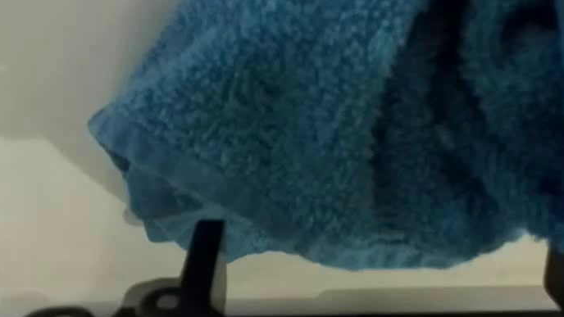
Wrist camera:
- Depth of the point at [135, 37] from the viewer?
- Approximately 17.4 cm.
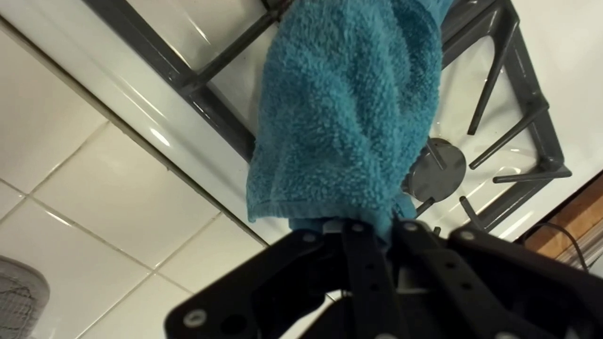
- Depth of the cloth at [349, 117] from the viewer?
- Approximately 13.8 cm.
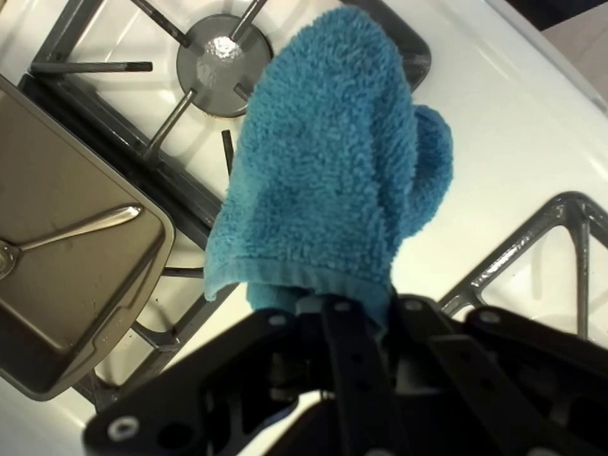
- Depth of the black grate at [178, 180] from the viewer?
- Approximately 40.7 cm.
